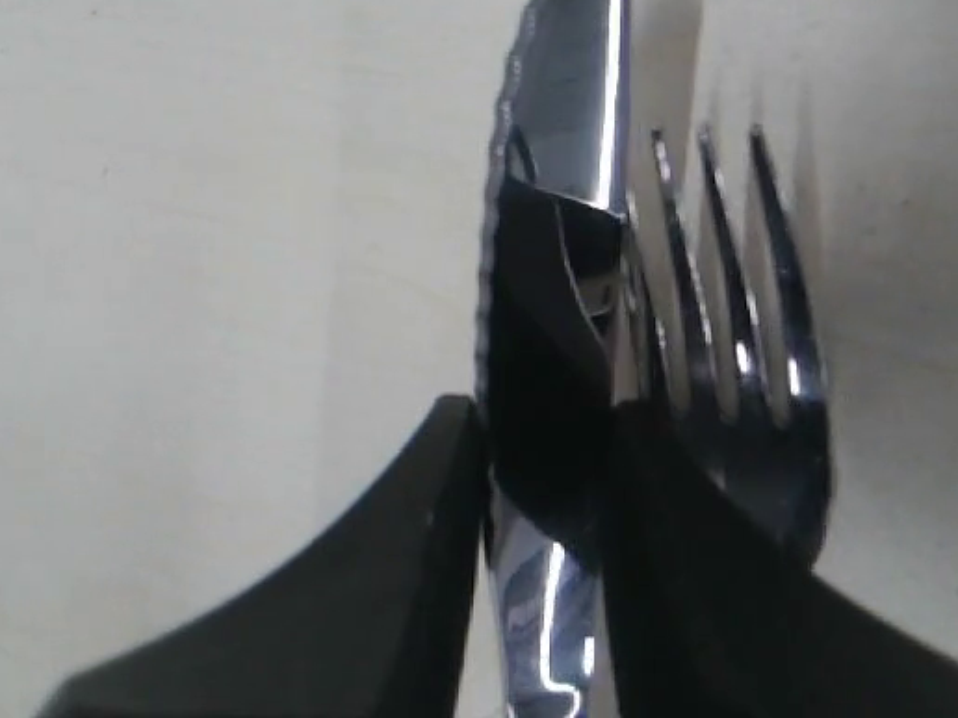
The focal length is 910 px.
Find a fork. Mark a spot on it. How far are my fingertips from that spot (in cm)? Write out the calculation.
Where the fingertips would meet: pixel (529, 493), depth ~ 12.0 cm
Fork: pixel (762, 448), depth ~ 12.1 cm
Forward = object depth - fingertip depth = 12.1 - 12.0 = 0.1 cm
Right of the fingertips ~ 3.1 cm
Down from the fingertips ~ -0.6 cm
Total distance = sqrt(forward**2 + right**2 + down**2) = sqrt(0.1**2 + 3.1**2 + (-0.6)**2) = 3.2 cm
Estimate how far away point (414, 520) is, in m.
0.08
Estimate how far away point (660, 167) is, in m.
0.12
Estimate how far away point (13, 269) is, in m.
0.18
